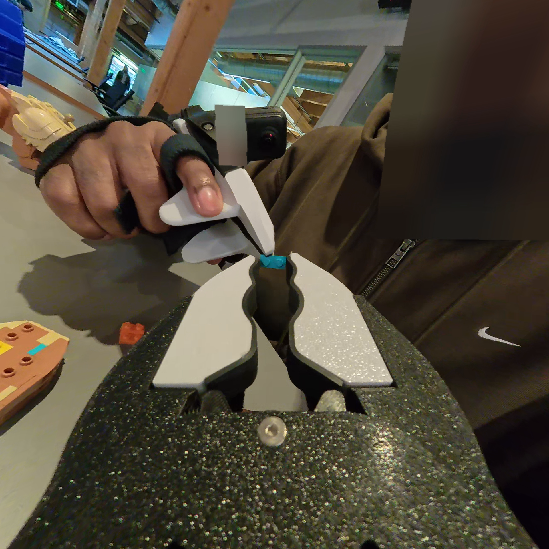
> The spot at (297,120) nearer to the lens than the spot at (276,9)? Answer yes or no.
No
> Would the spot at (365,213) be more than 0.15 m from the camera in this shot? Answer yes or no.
Yes
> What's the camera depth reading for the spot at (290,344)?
Around 0.07 m.
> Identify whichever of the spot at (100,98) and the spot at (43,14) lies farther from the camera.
My answer is the spot at (43,14).
